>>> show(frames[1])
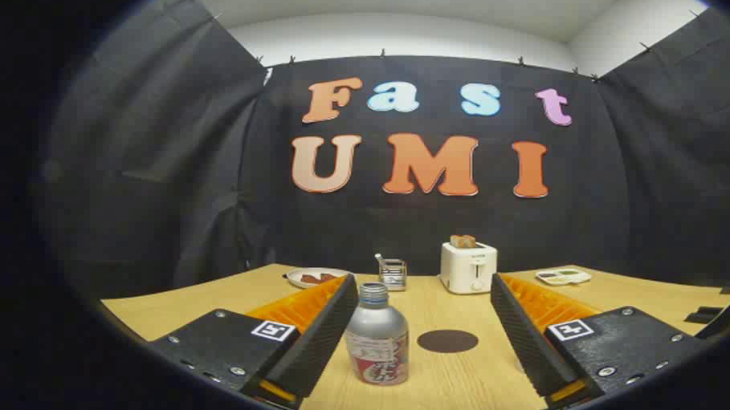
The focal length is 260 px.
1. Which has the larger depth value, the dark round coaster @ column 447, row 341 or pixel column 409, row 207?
pixel column 409, row 207
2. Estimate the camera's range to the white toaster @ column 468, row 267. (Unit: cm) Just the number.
53.8
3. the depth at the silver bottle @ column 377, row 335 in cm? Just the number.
21.1
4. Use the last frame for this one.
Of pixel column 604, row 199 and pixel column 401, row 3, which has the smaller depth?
pixel column 604, row 199
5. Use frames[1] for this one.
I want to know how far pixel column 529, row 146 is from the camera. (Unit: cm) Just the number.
73.2
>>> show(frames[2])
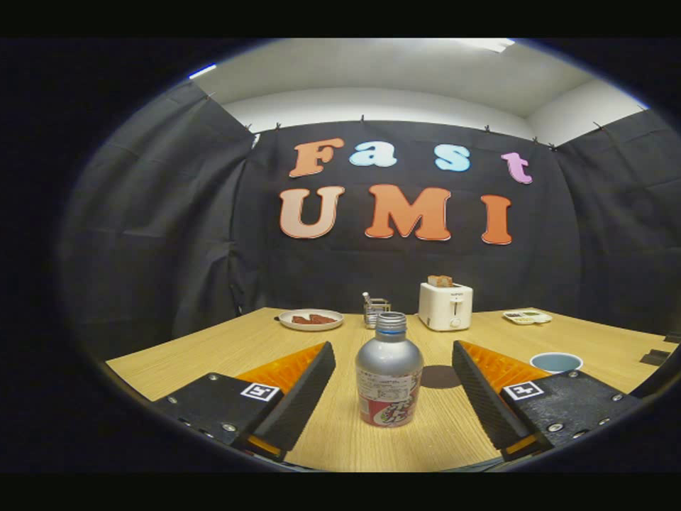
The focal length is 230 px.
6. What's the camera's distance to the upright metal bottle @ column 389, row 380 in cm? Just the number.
17.0
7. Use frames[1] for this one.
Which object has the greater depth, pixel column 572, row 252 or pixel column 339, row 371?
pixel column 572, row 252
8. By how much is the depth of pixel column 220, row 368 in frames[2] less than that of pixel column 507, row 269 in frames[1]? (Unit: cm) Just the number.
39.1
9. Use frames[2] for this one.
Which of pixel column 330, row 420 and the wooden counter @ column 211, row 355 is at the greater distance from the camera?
wooden counter @ column 211, row 355
